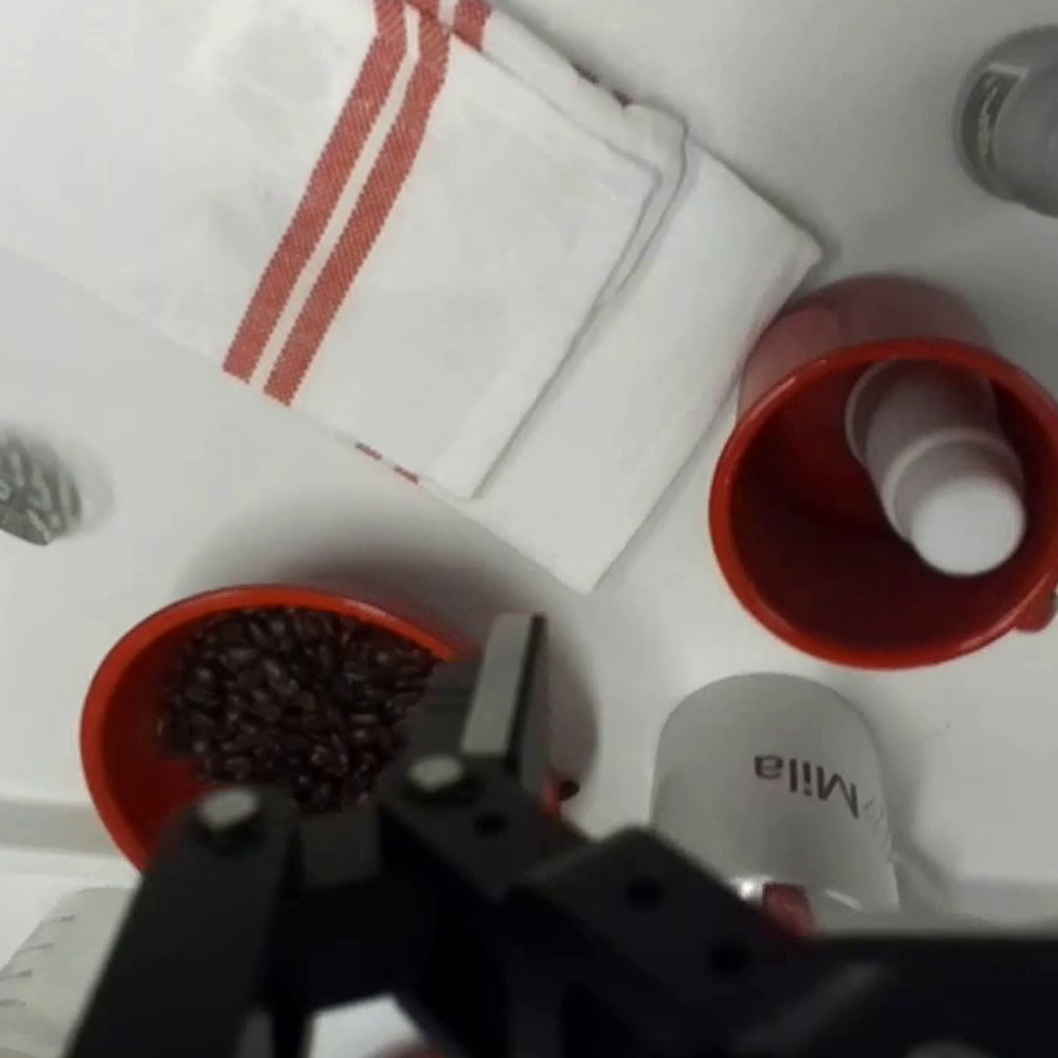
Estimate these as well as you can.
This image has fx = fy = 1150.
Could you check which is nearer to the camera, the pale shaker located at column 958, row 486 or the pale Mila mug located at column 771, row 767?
The pale shaker.
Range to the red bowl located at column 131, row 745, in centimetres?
About 40.5 centimetres.
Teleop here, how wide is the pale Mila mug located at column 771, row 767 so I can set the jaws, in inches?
About 3.1 inches.
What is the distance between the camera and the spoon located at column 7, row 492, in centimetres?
About 40.1 centimetres.
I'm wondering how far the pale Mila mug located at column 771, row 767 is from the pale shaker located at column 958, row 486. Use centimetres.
About 12.3 centimetres.
